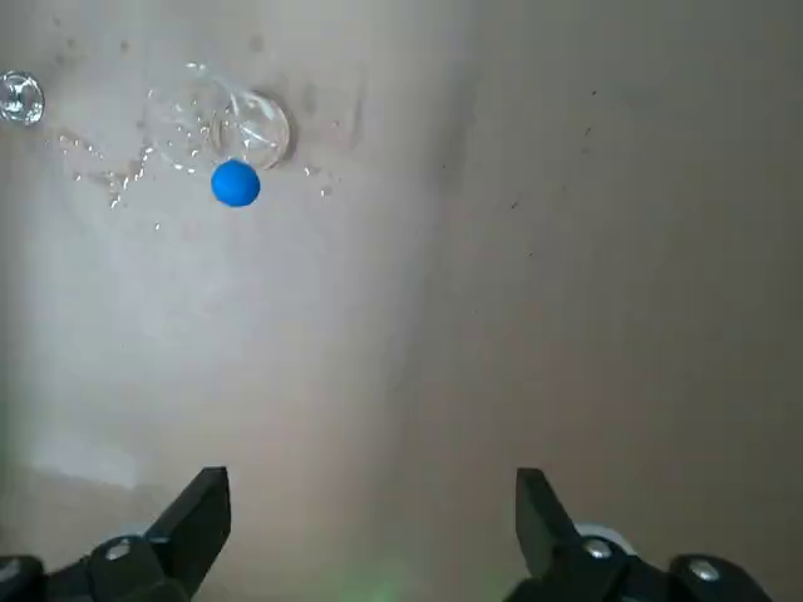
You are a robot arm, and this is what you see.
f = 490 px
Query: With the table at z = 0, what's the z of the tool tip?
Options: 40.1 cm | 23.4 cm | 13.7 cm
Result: 40.1 cm
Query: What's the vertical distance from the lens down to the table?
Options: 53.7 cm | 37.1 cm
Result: 53.7 cm
